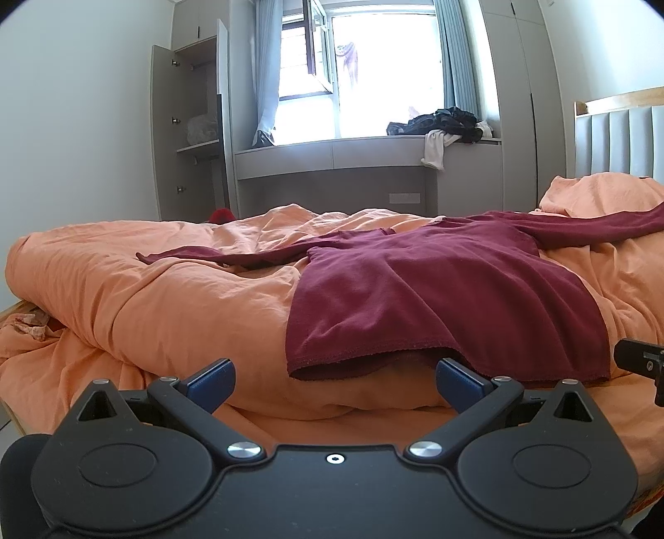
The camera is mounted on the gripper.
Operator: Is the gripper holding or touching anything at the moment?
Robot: It isn't holding anything, and I can't see it clearly touching anything either.
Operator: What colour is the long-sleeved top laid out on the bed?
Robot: It's a deep burgundy red.
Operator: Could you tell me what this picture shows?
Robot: A black gripper faces a bed in a bright bedroom, where a long-sleeved garment is spread out over rumpled bedding, with a window and cupboards behind.
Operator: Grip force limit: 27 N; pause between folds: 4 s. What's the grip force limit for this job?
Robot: The grip force limit is 27 N.
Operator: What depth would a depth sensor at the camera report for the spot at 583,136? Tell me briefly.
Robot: The spot at 583,136 sits about 4 ft away.
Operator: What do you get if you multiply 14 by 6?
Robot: 14 times 6 is 84.
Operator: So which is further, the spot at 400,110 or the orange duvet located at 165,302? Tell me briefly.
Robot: Probably the spot at 400,110.
